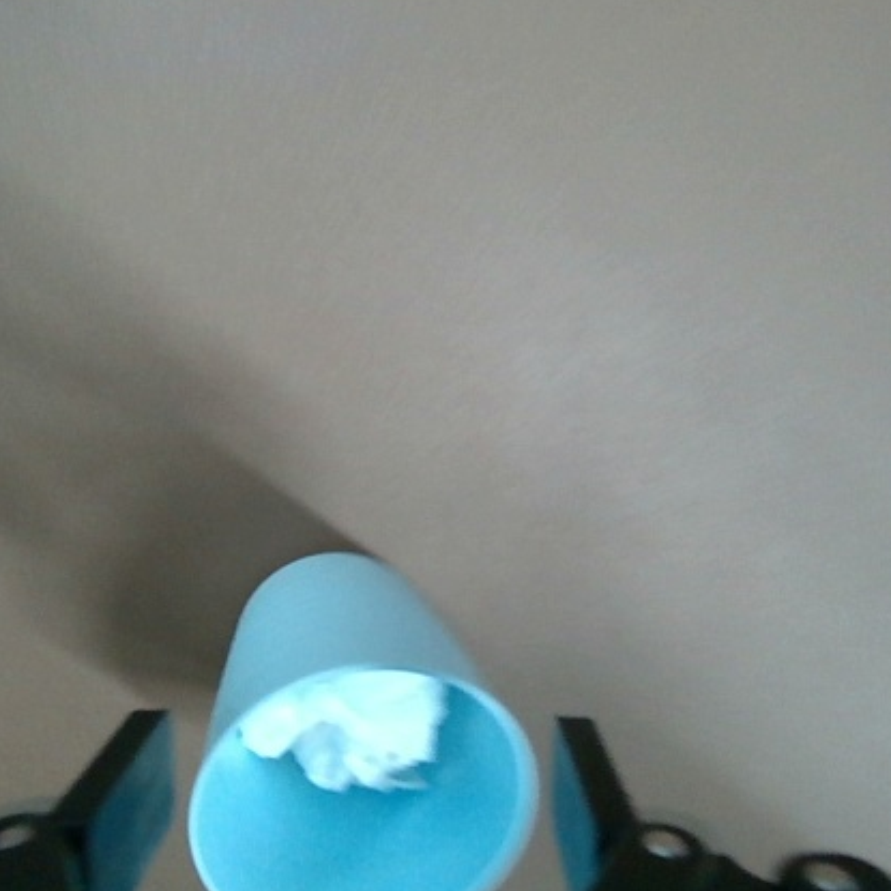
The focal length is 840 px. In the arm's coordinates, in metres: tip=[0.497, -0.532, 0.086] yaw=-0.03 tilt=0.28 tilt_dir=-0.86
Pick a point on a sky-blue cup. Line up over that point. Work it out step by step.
Sky-blue cup: pixel (357, 870)
Spot straight below the gripper: (339, 669)
Error right in the picture: about 0.000 m
Error up in the picture: about -0.043 m
Picture right, in the arm's axes = (cos(yaw), sin(yaw)) = (cos(-0.03), sin(-0.03)) = (1.000, -0.030)
Picture up, in the arm's axes = (-sin(yaw), cos(yaw)) = (0.030, 1.000)
Move = error right * picture right + error up * picture up = 0.000 * (1.000, -0.030) + (-0.043) * (0.030, 1.000) = (-0.001, -0.043) m
Goal = tip + move = (0.497, -0.532) + (-0.001, -0.043) = (0.496, -0.575) m
Length of the move = sqrt((-0.001)^2 + (-0.043)^2) = 0.043 m
Already lined up (within 0.02 m)? 0.043 >= 0.02, so no
